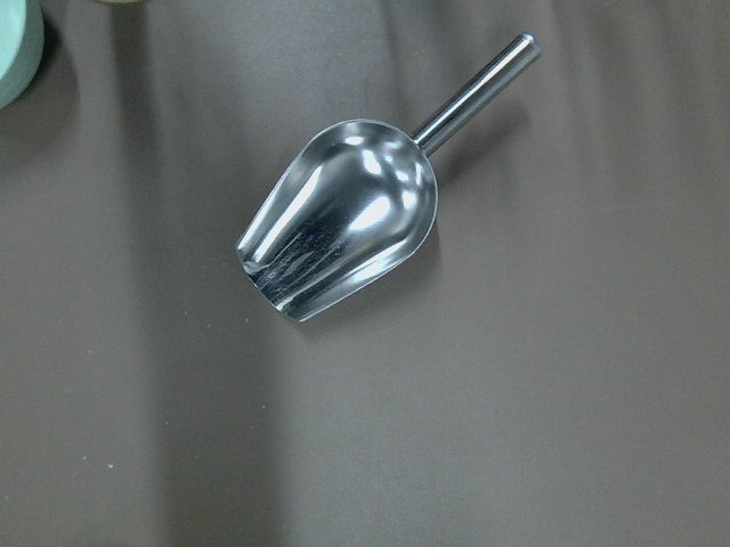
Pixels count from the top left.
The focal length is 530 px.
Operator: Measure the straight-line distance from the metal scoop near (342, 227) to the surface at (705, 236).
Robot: 253 millimetres.
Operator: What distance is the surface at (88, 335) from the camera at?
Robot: 375 millimetres.
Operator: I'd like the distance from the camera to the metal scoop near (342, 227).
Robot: 348 millimetres.
